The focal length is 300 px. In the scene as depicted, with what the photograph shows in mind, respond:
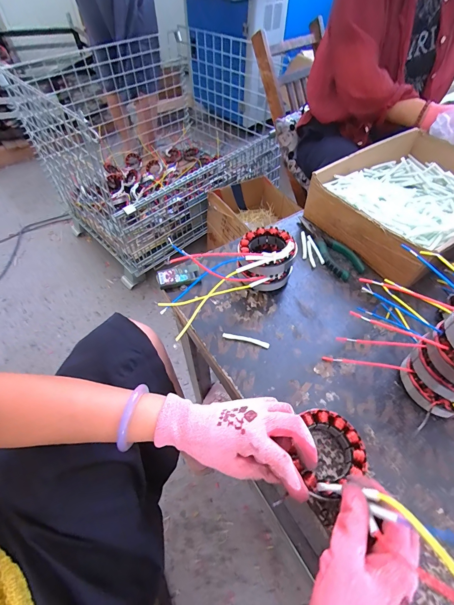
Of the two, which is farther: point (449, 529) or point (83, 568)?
point (83, 568)

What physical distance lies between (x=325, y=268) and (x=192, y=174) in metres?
0.690

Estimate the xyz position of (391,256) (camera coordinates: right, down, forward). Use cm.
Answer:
(24.8, -6.9, 45.5)

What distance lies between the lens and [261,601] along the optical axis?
0.682 m

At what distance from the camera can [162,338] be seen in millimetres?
1054

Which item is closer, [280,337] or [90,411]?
[90,411]

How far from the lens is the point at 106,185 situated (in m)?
1.261

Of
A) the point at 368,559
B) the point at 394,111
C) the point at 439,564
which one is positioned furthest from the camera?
the point at 394,111

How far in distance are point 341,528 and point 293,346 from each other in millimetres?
219

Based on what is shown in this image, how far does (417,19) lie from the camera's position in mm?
714

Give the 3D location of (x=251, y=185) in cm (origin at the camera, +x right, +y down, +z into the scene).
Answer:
(9.0, -43.2, 111.5)

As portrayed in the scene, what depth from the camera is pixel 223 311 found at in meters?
0.458

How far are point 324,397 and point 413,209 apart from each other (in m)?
0.361

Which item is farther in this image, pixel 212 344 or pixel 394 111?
pixel 394 111

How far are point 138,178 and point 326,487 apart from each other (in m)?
1.290

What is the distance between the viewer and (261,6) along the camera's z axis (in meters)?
1.388

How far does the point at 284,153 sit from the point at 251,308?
31.08 inches

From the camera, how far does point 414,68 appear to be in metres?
0.778

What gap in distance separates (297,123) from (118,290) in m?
0.873

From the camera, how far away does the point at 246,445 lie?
0.284m

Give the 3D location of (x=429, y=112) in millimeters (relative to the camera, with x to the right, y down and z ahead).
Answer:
(460, -434, 686)

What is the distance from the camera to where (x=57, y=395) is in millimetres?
305

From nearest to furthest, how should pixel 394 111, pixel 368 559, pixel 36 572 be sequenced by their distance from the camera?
pixel 368 559 < pixel 36 572 < pixel 394 111
